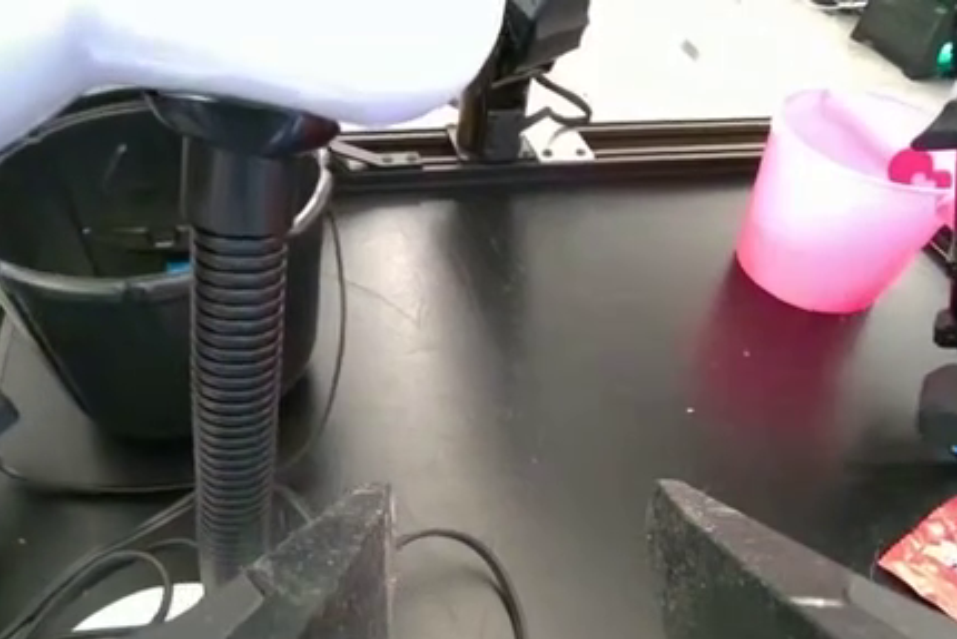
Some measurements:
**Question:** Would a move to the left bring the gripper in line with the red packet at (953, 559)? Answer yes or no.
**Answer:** No.

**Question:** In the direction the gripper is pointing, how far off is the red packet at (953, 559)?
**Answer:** 0.243 metres.

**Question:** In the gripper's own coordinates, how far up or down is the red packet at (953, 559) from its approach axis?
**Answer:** Down 0.168 metres.

